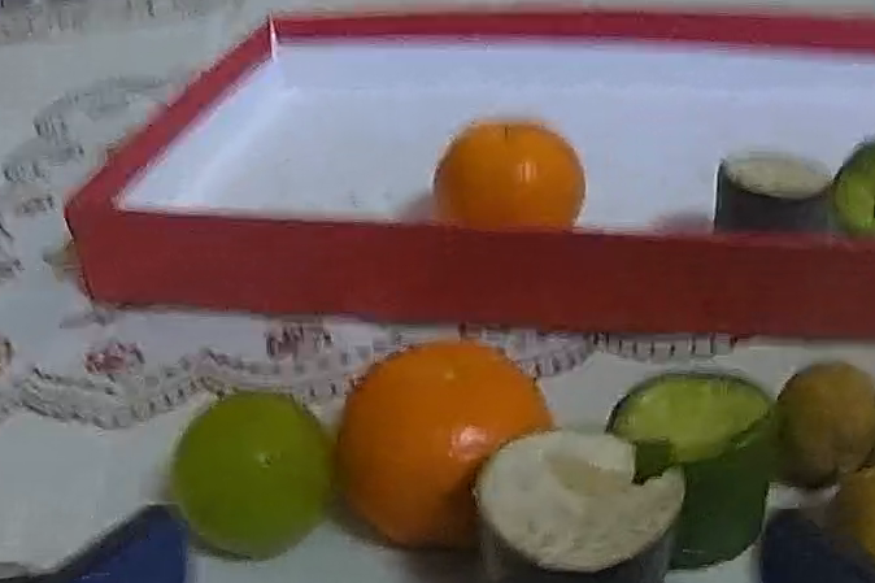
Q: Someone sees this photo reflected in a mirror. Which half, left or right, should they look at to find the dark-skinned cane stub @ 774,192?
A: left
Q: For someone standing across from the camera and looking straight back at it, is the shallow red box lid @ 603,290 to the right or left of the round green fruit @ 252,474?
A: left
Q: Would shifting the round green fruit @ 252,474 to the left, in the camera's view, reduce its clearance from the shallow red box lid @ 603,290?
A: no
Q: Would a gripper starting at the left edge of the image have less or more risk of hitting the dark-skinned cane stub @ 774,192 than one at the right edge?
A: less
